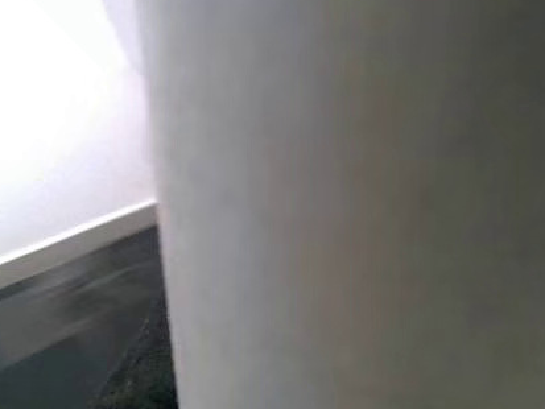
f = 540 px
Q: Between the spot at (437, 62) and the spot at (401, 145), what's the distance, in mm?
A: 7mm
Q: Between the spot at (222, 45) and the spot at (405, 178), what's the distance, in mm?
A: 18mm
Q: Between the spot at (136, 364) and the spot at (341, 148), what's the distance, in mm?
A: 41mm
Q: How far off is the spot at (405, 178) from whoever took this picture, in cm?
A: 4.3cm
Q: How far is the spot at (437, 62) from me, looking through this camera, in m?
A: 0.039m
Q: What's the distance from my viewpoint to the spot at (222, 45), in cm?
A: 4.4cm
